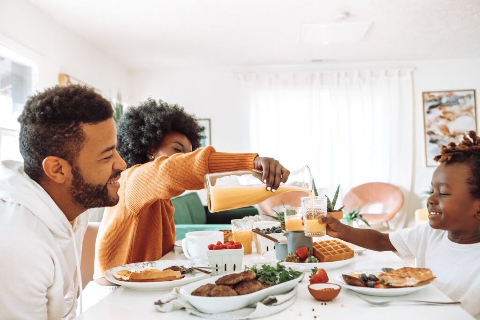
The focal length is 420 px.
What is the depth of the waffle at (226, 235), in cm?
184.8
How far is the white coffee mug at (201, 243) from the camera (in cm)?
149.2
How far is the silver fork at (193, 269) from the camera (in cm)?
129.8
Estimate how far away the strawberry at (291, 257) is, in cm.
139.5
